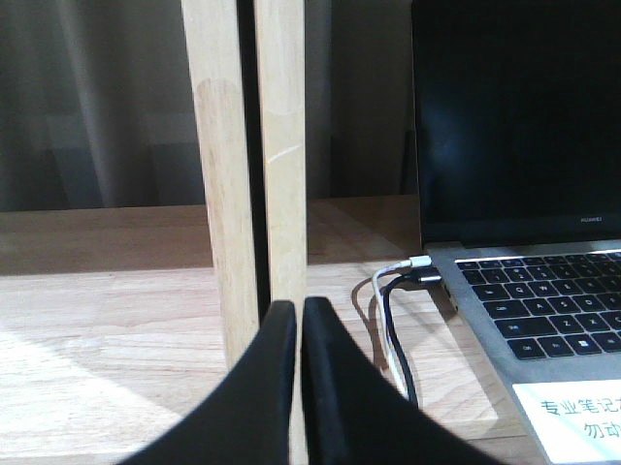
1. Relative to the gripper, how far over to the left or right is the laptop at (518, 77) in cm? Tell me briefly.
Taken left-right from the claw, the laptop at (518, 77) is located 19.4 cm right.
2. The laptop at (518, 77) — how far ahead of the fingertips along the approach axis in cm? Tell me briefly.
The axial distance from the jaws to the laptop at (518, 77) is 32.4 cm.
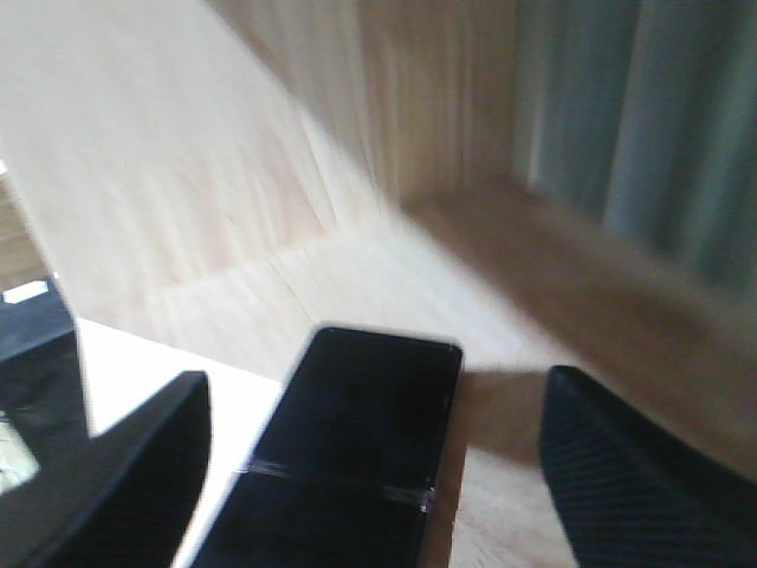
3. Relative to the gripper, how far over to the left or right is the phone at (335, 494) in cm? Tell me briefly.
Taken left-right from the claw, the phone at (335, 494) is located 1.6 cm left.
4. The phone at (335, 494) — how far ahead of the fingertips along the approach axis in cm? Tell me briefly.
The axial distance from the jaws to the phone at (335, 494) is 8.0 cm.
